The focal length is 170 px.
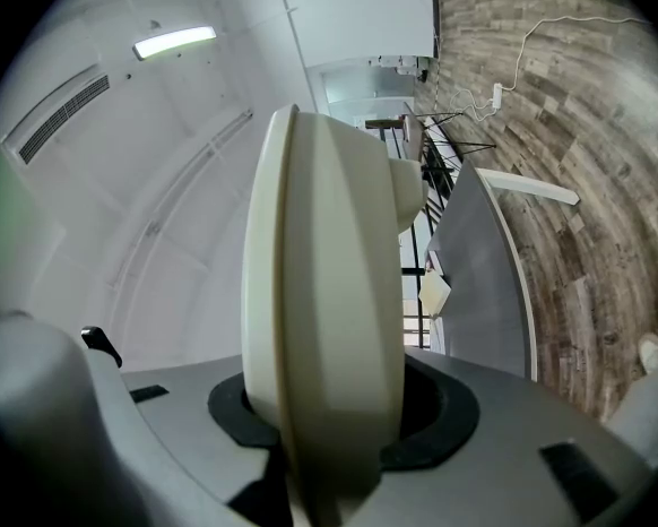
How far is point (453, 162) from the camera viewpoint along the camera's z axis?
5.584 ft

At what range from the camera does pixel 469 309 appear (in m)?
0.510

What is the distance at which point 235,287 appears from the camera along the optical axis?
3127 mm

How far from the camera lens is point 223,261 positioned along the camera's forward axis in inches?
110.57

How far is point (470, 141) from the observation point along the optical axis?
51.38 inches

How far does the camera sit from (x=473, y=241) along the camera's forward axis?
1.637ft

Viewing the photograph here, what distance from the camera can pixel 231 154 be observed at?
2.627m

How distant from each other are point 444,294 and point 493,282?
35.9cm

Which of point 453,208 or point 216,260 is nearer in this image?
point 453,208

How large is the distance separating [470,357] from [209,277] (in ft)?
10.636

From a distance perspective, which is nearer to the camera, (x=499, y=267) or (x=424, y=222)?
(x=499, y=267)

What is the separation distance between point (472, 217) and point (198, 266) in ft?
10.272

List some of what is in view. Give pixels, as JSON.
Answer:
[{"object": "telephone", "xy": [318, 302]}]

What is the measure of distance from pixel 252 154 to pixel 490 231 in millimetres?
4184

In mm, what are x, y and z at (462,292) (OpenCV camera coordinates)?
(548, 122, 575)

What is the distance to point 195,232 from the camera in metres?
2.210

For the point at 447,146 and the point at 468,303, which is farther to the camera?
the point at 447,146

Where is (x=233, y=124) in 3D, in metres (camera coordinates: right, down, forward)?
(-1.722, -2.401, 2.299)
